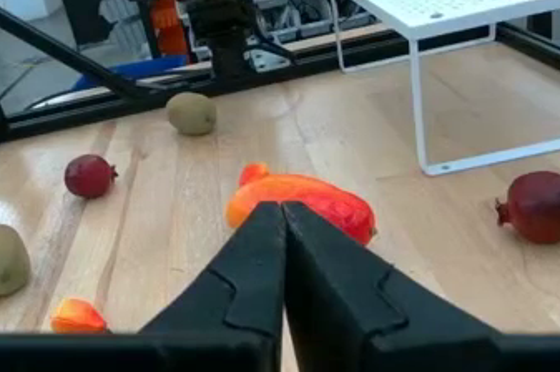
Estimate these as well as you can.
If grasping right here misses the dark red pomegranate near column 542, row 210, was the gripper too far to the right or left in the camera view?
left
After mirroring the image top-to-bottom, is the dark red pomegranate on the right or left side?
right
